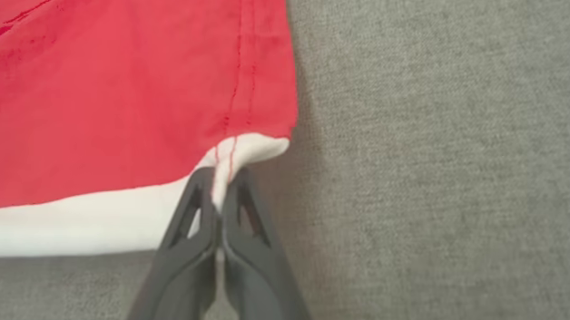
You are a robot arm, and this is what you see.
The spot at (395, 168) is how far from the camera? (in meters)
0.137 m
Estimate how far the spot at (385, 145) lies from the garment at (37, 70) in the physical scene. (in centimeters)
16.5 cm
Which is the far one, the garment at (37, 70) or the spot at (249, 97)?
The garment at (37, 70)
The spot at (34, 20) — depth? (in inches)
8.4 in
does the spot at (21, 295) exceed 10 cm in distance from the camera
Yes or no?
Yes
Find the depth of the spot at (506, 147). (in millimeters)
132 mm
